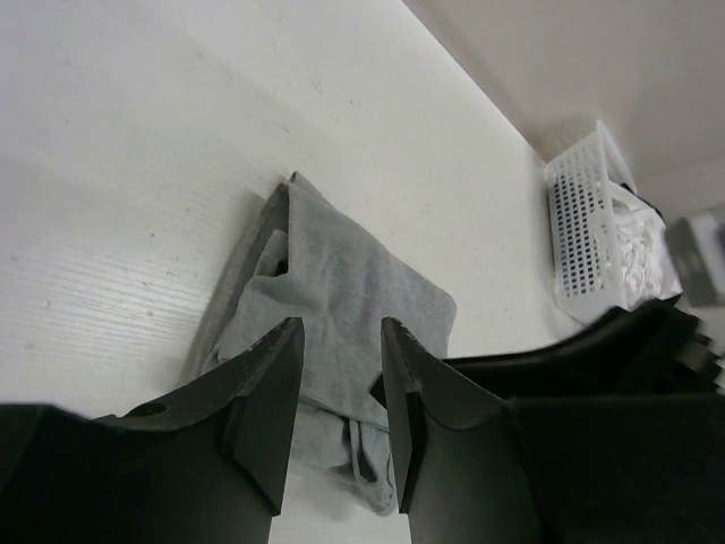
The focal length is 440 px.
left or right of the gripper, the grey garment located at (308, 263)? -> left
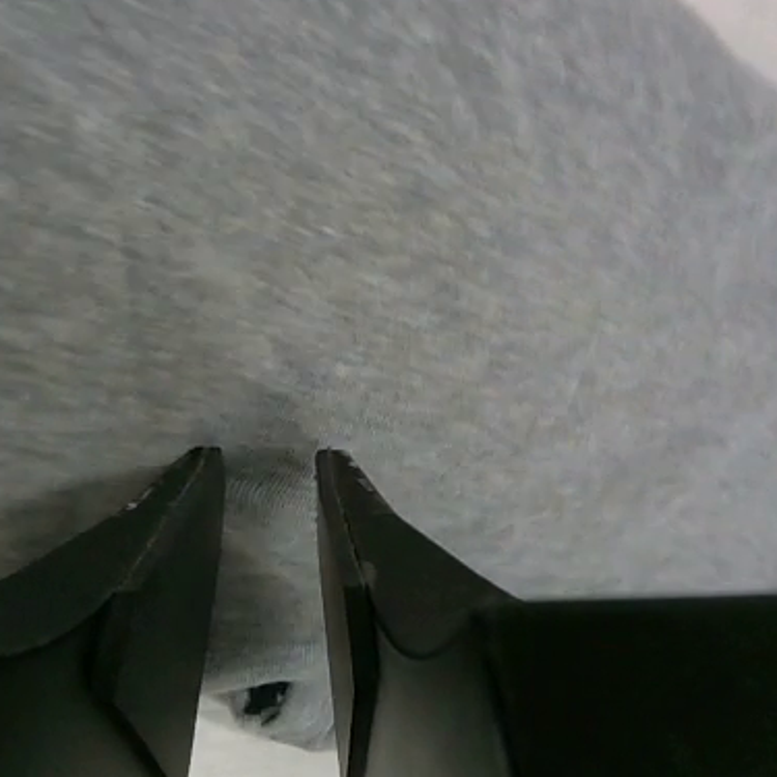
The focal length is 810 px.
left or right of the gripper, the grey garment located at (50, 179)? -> left
